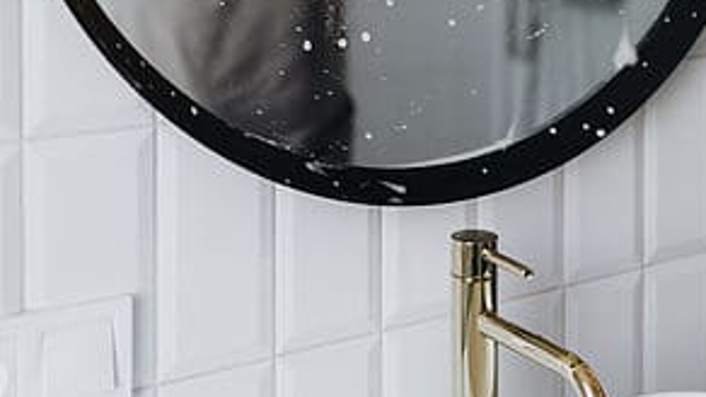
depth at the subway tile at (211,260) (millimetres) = 1443
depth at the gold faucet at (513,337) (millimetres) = 1464
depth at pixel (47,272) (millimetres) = 1373
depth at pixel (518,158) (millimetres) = 1568
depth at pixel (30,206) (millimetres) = 1369
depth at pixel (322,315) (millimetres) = 1503
